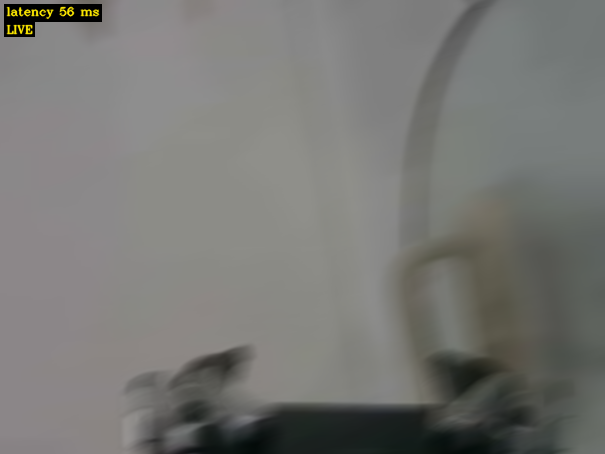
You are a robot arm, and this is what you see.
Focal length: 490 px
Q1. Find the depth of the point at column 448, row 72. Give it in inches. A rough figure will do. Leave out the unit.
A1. 11

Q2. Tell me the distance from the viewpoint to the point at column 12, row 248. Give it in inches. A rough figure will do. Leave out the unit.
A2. 22

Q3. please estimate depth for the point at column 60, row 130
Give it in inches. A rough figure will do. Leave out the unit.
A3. 22

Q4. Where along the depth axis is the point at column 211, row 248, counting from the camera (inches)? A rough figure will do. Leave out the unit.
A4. 23

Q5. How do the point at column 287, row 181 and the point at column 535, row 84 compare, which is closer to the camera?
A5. point at column 535, row 84

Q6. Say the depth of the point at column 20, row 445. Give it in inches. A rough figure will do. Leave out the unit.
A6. 21

